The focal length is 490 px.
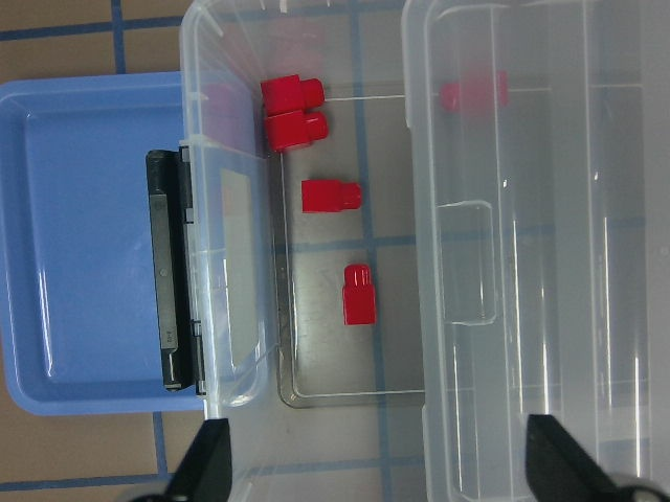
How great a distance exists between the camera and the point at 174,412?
20.07 inches

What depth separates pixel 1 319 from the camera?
1.567ft

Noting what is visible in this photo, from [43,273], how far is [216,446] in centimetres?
46.0

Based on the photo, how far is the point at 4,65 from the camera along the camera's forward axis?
0.487 meters

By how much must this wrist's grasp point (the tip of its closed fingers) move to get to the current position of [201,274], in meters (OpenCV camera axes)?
(-0.106, -0.043, 0.174)

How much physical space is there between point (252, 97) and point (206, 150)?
0.140m

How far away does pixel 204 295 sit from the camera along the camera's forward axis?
1.100ft

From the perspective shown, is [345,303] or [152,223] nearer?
[152,223]

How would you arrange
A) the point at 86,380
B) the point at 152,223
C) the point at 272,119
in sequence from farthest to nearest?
the point at 86,380
the point at 272,119
the point at 152,223

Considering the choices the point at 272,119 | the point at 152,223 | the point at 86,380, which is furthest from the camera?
the point at 86,380

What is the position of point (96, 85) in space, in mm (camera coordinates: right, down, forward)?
(-232, -162, 466)

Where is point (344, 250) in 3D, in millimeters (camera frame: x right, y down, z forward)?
(7, -3, 497)

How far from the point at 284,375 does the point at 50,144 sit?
13.18 inches

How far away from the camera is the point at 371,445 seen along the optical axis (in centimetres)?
51.0

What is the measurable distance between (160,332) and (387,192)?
255mm

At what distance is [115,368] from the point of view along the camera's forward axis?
19.96 inches

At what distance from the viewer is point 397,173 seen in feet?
1.607

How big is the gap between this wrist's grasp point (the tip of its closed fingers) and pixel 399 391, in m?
0.361

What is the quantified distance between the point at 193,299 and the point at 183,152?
0.337 ft

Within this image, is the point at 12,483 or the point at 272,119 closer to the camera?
the point at 272,119

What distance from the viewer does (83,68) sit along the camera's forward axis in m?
0.487

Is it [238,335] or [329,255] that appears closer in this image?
[238,335]

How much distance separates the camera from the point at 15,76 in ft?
1.602

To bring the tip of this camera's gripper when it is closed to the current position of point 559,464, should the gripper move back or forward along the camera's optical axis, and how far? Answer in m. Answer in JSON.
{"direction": "back", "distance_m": 0.038}

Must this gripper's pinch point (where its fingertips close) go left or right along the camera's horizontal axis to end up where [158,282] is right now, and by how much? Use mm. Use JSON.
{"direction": "left", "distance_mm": 142}

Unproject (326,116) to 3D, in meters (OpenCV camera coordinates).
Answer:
(-0.012, -0.136, 0.484)

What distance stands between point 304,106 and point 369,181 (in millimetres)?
98
